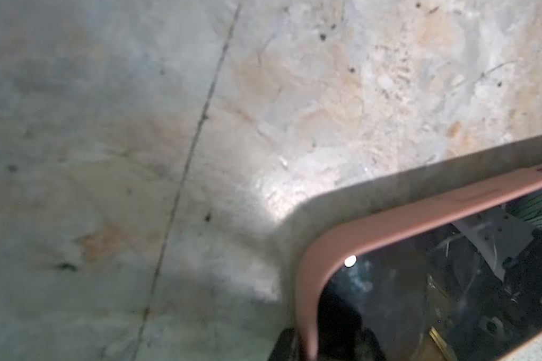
- where's the pink phone case at (429,205) from the tool tip, lateral vertical and depth
[m] Answer in JSON. Use signs: + is right and down and forward.
- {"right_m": 0.030, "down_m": -0.028, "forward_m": 0.020}
